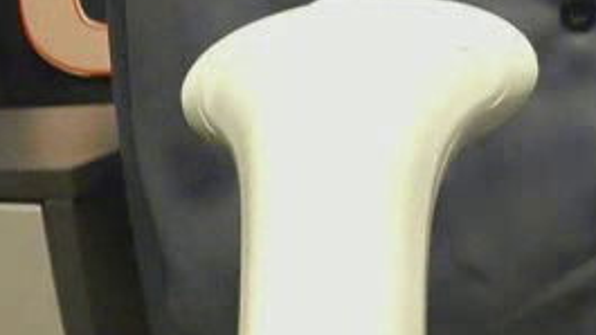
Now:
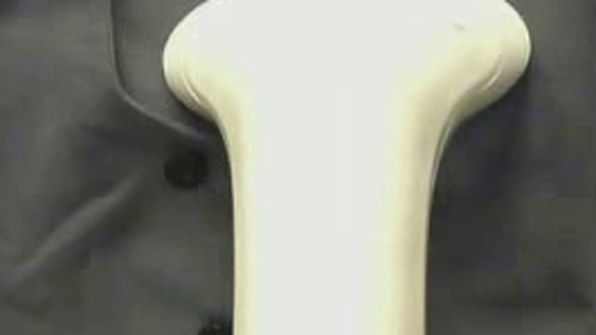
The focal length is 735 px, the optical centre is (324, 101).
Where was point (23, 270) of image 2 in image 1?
[509, 318]
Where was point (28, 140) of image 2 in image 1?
[541, 200]
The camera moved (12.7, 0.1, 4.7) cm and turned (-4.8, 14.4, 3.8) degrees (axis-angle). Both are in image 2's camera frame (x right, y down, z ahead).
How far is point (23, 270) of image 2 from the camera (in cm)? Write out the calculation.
Match in image 1: (509, 318)
Lens distortion: too large to triangulate
Depth ≈ 26.7 cm
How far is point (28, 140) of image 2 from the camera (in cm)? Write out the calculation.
Match in image 1: (541, 200)
Lens distortion: too large to triangulate
Depth ≈ 26.0 cm
